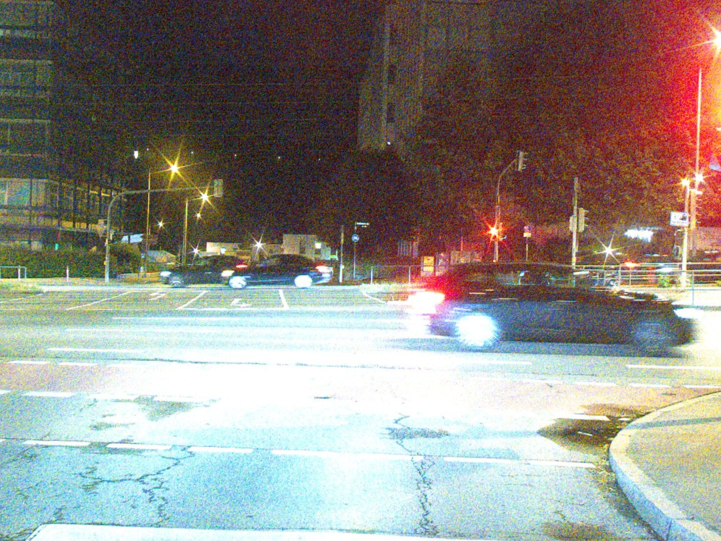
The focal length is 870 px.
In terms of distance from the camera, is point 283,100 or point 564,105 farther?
point 564,105

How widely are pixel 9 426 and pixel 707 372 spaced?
957 centimetres

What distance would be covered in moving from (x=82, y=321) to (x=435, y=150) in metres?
36.9

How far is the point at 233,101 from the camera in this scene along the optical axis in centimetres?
3071

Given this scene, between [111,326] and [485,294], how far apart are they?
26.4ft

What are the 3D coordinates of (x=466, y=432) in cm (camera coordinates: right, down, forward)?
(96, 140, 797)

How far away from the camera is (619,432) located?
27.4 feet

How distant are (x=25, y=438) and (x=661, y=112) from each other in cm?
4846

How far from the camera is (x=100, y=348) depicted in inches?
545

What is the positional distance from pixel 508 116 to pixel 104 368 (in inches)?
1902

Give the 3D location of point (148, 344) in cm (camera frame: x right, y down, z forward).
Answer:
(-357, 118, 1455)

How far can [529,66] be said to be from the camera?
57.6 metres

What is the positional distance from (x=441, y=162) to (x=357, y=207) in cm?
791

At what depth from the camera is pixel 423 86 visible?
6333 centimetres

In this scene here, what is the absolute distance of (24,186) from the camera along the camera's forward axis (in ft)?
191

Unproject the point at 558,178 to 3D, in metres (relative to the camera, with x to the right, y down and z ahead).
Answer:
(12.10, -5.39, 53.52)

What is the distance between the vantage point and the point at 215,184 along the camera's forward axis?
5233 cm

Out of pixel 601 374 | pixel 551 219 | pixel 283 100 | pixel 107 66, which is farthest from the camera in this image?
pixel 107 66

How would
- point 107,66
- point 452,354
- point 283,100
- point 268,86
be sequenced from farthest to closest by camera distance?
1. point 107,66
2. point 283,100
3. point 268,86
4. point 452,354

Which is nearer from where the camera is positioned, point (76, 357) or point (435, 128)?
point (76, 357)

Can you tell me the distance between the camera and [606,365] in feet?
43.8

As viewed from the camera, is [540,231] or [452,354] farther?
[540,231]

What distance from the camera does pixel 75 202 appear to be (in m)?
62.6
